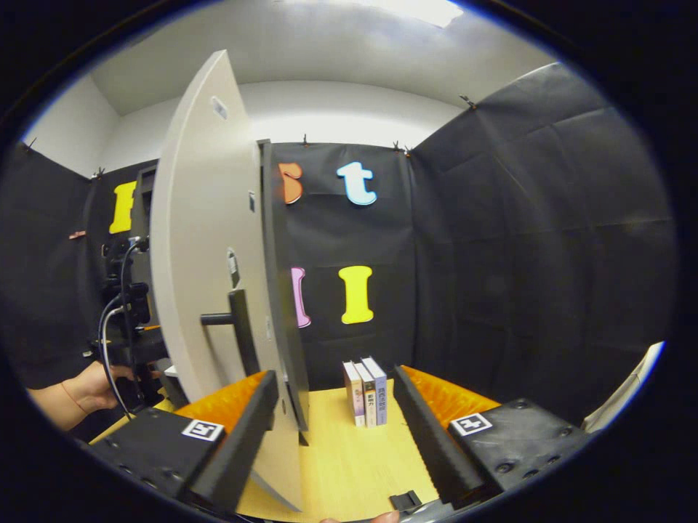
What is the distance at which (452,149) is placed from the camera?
71.6cm

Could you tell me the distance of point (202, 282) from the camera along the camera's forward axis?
0.443 feet

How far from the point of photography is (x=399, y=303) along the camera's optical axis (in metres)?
0.963

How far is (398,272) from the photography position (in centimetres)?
97.6

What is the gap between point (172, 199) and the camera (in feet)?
0.325

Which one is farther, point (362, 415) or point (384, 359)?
point (384, 359)

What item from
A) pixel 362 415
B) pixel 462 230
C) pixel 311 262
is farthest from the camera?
pixel 311 262

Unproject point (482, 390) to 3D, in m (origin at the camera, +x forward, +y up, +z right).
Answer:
(0.543, -0.460, 0.441)

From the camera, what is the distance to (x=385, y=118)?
1.133 metres

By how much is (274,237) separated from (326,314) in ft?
1.891

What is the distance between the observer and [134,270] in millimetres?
298

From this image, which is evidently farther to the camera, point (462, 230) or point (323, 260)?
point (323, 260)

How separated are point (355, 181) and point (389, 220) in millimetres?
245

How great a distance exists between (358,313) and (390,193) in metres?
0.623

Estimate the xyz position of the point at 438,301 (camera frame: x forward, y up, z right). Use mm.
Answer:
(841, -175, 351)

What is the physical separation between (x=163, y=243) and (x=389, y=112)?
1522 millimetres

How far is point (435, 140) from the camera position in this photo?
0.806m
